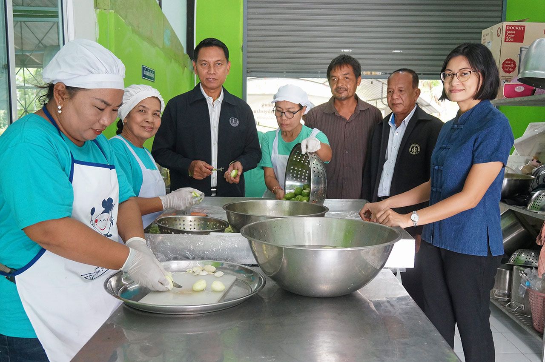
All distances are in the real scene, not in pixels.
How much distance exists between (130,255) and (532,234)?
11.5ft

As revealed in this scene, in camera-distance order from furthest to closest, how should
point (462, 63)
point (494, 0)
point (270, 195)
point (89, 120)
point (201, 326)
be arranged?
point (494, 0), point (270, 195), point (462, 63), point (89, 120), point (201, 326)

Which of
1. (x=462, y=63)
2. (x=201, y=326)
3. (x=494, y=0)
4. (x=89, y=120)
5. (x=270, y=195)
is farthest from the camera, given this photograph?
(x=494, y=0)

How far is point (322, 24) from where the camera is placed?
18.8 ft

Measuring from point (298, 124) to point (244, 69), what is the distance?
333 centimetres

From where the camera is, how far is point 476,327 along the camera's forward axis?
1.92 m

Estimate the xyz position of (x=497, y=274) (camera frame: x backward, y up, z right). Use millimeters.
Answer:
(-3389, -742, 1791)

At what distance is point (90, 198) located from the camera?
4.25 feet

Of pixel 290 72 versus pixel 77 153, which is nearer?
pixel 77 153

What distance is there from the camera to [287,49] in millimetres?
5766

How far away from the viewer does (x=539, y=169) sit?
3.19 m

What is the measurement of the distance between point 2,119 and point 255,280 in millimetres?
1607

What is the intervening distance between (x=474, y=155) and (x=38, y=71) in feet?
7.26

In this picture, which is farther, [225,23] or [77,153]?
[225,23]

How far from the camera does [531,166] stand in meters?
3.48

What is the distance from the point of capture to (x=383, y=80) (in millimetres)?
5906

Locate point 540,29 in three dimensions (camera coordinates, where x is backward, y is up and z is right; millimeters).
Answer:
(-3846, 1365, 2424)

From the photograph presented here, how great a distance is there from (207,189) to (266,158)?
1.42 ft

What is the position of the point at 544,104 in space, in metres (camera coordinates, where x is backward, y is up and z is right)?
(-3.43, 0.62, 2.19)

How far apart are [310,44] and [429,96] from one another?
5.98 feet

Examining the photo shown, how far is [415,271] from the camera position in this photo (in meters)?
2.47

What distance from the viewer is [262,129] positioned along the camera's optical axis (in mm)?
6152

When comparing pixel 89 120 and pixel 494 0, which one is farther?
pixel 494 0
